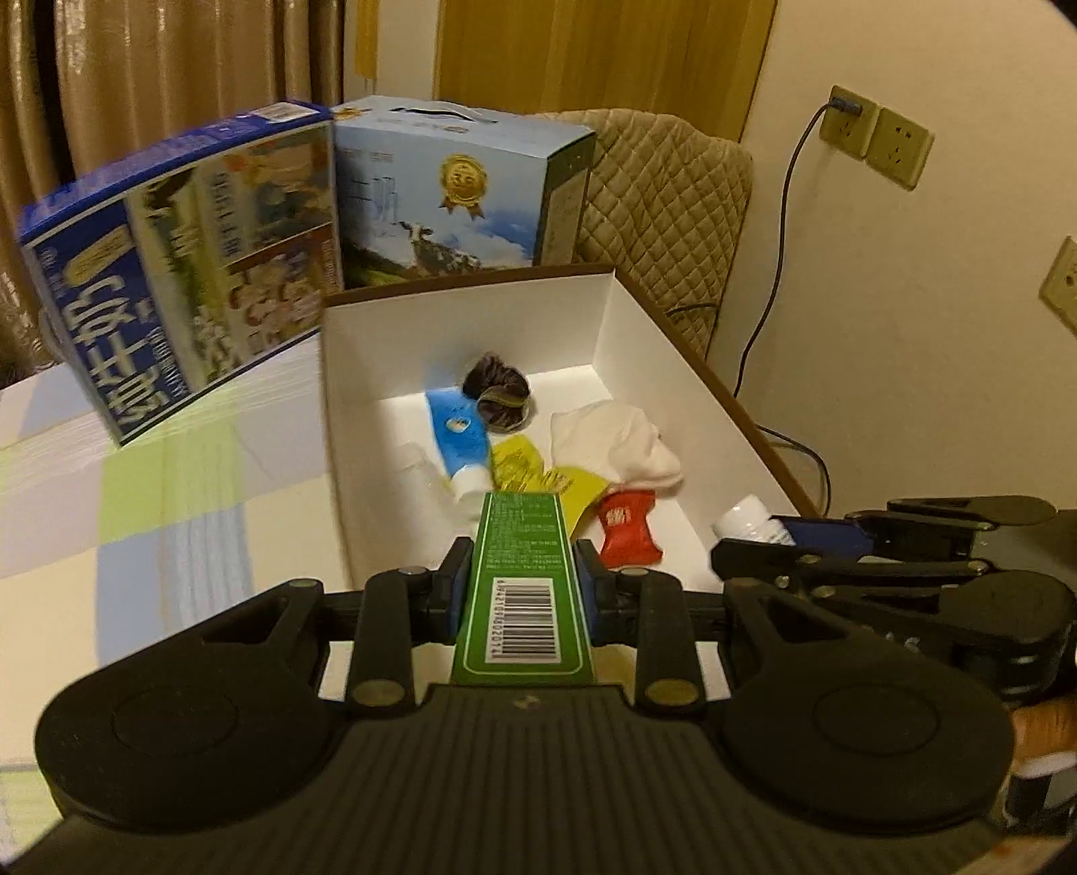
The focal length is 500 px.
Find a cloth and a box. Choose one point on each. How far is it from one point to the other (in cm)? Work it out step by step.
Cloth: pixel (607, 439), depth: about 38.1 cm
Box: pixel (443, 190), depth: about 40.3 cm
Offset in the image plane: about 25.6 cm
Depth offset = 40.3 - 38.1 = 2.2 cm
Distance = sqrt(offset in the image plane^2 + depth offset^2) = sqrt(25.6^2 + 2.2^2) = 25.7 cm
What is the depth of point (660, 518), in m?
0.383
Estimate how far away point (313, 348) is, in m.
0.474
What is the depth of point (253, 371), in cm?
44.2
